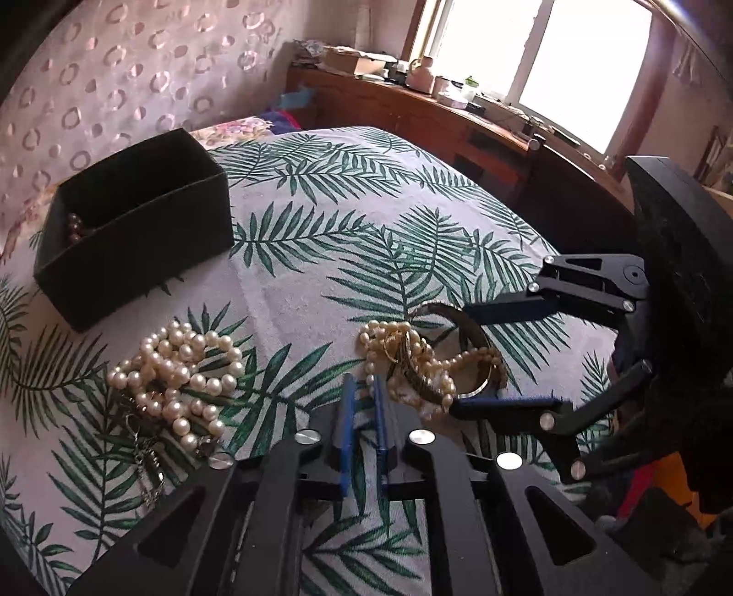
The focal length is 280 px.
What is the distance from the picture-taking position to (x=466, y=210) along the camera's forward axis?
272 millimetres

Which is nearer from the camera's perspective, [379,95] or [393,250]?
[393,250]

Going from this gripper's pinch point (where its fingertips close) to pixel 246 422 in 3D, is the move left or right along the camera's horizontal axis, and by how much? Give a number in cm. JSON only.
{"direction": "left", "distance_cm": 5.4}

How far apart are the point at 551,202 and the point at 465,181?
1.449 ft

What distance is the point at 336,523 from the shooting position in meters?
0.095

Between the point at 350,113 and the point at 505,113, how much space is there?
2.958 feet

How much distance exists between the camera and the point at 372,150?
319mm

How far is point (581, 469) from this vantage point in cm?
7.6

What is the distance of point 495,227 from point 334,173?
0.583ft

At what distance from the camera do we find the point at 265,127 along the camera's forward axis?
102.5cm

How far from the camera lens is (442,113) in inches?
40.92

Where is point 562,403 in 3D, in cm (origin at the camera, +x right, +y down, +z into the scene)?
(9.0, 4.1, 10.1)

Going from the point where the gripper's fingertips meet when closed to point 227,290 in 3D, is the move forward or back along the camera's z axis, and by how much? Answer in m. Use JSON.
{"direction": "forward", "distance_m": 0.021}

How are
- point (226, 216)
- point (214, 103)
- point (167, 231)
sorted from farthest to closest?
point (214, 103)
point (226, 216)
point (167, 231)

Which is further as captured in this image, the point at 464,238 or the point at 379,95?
the point at 379,95

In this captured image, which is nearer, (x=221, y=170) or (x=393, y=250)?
(x=221, y=170)

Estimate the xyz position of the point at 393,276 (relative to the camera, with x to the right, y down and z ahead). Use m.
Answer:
(0.018, -0.024, 0.187)

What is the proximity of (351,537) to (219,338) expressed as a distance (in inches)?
4.34

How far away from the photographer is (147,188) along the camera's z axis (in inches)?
6.79

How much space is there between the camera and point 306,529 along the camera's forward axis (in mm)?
87

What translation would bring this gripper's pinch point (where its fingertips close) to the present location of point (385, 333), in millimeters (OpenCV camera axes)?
(10, -24, 17)

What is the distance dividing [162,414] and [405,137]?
4.995 ft

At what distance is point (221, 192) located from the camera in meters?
0.134

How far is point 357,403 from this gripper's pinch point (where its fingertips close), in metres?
0.010

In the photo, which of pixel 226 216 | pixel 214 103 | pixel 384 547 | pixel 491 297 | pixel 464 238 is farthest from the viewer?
pixel 214 103

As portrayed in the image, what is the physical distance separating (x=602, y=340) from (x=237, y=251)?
1.080 ft

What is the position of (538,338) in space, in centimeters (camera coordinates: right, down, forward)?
(13.1, 2.0, 18.5)
